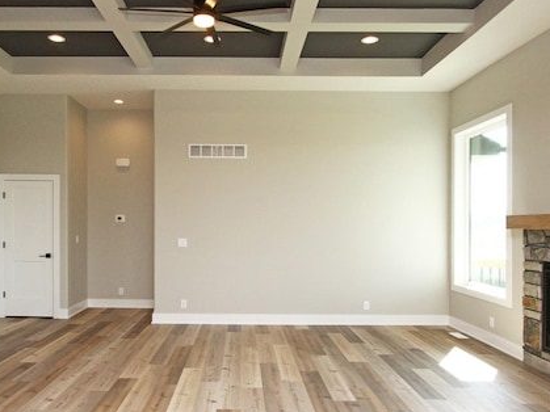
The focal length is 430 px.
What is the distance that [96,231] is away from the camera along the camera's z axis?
22.1ft

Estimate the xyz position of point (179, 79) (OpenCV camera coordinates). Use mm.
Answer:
(-1223, -1608, 5318)

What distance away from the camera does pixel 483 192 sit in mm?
5392

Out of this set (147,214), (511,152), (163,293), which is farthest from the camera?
(147,214)

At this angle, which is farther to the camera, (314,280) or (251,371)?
(314,280)

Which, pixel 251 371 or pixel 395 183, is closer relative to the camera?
pixel 251 371

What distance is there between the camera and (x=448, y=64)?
4960mm

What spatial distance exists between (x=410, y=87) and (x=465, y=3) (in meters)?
1.75

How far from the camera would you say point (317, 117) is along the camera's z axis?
5893 millimetres

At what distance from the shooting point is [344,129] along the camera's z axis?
5.92 meters

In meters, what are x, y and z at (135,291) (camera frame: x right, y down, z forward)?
(-2.21, 1.36, 6.70)

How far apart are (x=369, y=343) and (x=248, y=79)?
3459mm

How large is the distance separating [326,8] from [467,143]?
2838 millimetres

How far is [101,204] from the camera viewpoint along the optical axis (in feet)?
22.1

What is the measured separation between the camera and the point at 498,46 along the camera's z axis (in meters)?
4.48

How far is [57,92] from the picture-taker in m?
5.74

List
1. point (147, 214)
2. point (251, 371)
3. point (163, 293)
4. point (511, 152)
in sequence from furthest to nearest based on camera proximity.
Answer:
point (147, 214), point (163, 293), point (511, 152), point (251, 371)

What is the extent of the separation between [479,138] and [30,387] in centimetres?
551

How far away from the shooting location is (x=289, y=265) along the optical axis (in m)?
5.82

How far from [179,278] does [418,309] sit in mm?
3228

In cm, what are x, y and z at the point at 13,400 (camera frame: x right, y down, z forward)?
(-200, 149, 320)

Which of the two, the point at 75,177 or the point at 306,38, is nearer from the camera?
the point at 306,38

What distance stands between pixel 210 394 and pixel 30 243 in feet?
12.9
